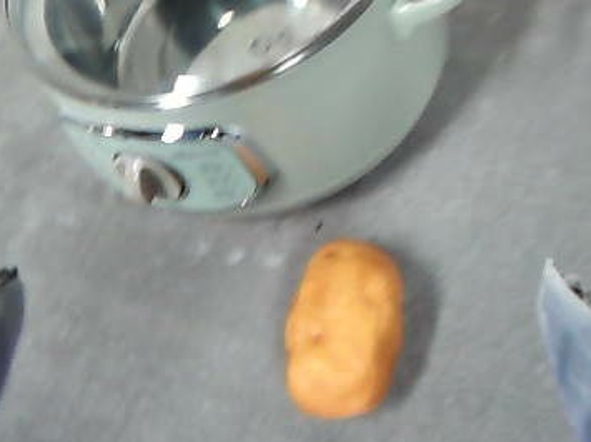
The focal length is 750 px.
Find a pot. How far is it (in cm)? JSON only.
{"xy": [227, 25], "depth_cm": 53.2}
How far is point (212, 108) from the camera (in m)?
0.354
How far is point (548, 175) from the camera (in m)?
0.427
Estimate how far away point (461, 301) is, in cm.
40.3
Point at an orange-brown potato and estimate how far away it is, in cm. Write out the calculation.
Position in the image: (345, 319)
Opposite edges: (341, 418), (347, 240)
Span in pixels = sqrt((347 - 341)^2 + (418 - 240)^2) = 178 px
Actual span ≈ 8.8 cm
Distance from the camera = focal length * actual span / span in pixels = 750 * 8.8 / 178 = 37.1 cm
